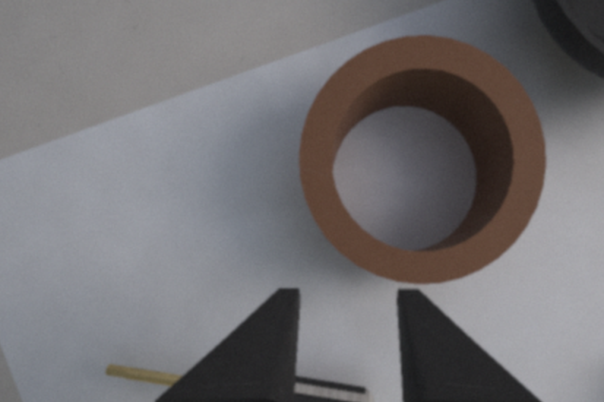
### Check the distance from my fingertips to the roll of tape at (470, 110).
(A) 0.114 m (B) 0.053 m
A

### How far is the screwdriver at (309, 398) from where the fingertips are?
(A) 0.060 m (B) 0.123 m (C) 0.086 m (D) 0.042 m
C

### Which one is less far from the gripper tips: the surface at (12, 179) or the surface at (462, 249)?
(A) the surface at (462, 249) (B) the surface at (12, 179)
A

